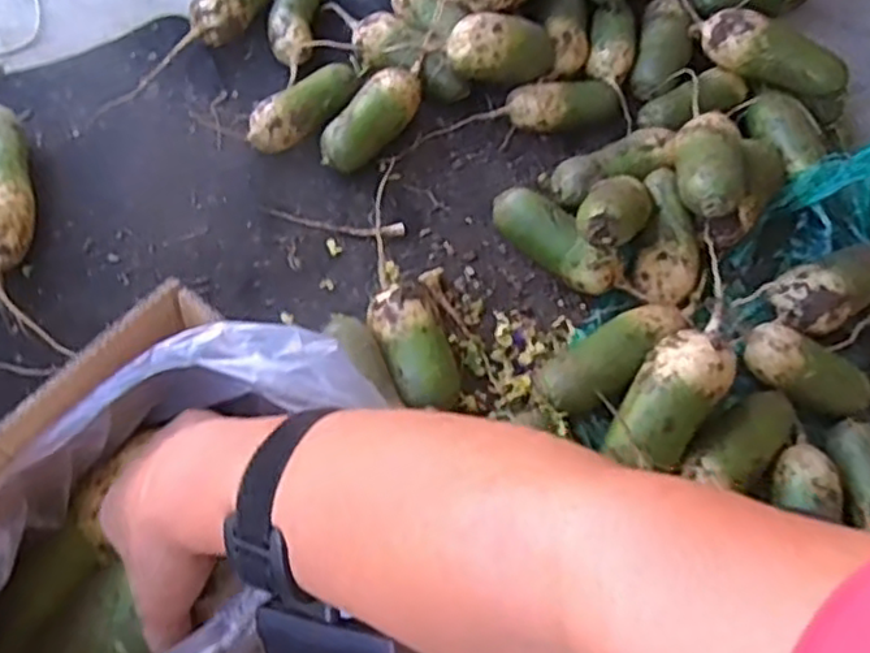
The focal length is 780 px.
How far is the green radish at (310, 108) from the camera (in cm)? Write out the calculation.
Endpoints: (246, 139), (359, 76)
True span ≈ 16.3 cm
Span in pixels = √((359 − 246)² + (139 − 76)²) = 129 px
Distance from the camera = focal length × true span / span in pixels = 780 × 16.3 / 129 = 98.6 cm
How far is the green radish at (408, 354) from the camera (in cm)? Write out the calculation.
Endpoints: (389, 286), (445, 410)
True span ≈ 14.5 cm
Span in pixels = √((445 − 389)² + (410 − 286)²) = 136 px
Distance from the camera = focal length × true span / span in pixels = 780 × 14.5 / 136 = 83.2 cm
